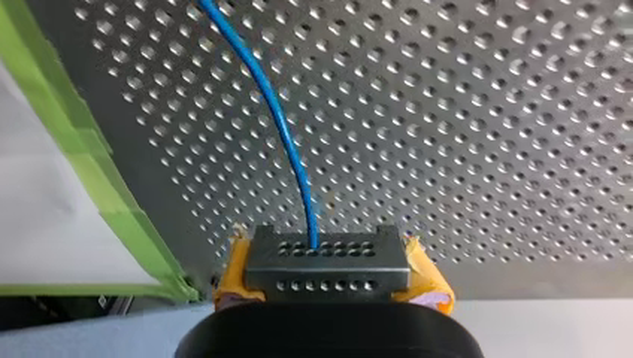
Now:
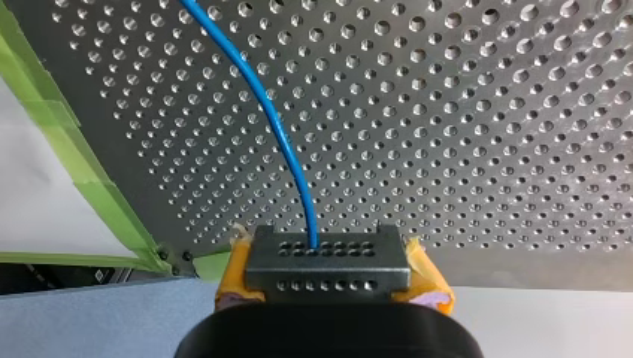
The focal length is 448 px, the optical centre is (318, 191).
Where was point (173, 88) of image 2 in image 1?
[215, 113]
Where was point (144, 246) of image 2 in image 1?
[169, 273]
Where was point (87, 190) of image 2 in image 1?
[113, 219]
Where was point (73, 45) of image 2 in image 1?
[112, 73]
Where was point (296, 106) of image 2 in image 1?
[342, 127]
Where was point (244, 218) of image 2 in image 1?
hidden
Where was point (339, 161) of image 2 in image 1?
[382, 181]
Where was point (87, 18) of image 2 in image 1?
[129, 45]
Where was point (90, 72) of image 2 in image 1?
[127, 99]
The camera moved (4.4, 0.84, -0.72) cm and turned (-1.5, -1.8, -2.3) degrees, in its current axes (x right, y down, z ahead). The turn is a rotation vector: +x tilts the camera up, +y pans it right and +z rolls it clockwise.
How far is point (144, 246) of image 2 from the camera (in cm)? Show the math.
In image 1: (169, 273)
Lens distortion: small
Corrected for the turn = (169, 273) rotated by (1.5, 1.8, 2.3) degrees = (182, 255)
Disparity in x = 182 - 144 = 38 px
Pixels from centre = 182 - 318 = -136 px
Depth = (focal length × move right - pixels from centre × move ahead) / disparity = (448 × 4.4 - (-136) × (-0.72)) / 38 = (1971.2 - 97.92) / 38 = 1873.28 / 38 = 49.3 cm
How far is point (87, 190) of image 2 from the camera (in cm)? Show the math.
In image 1: (113, 219)
Lens distortion: small
Corrected for the turn = (113, 219) rotated by (1.5, 1.8, 2.3) degrees = (129, 199)
Disparity in x = 129 - 87 = 42 px
Pixels from centre = 129 - 318 = -189 px
Depth = (focal length × move right - pixels from centre × move ahead) / disparity = (448 × 4.4 - (-189) × (-0.72)) / 42 = (1971.2 - 136.08) / 42 = 1835.12 / 42 = 43.7 cm
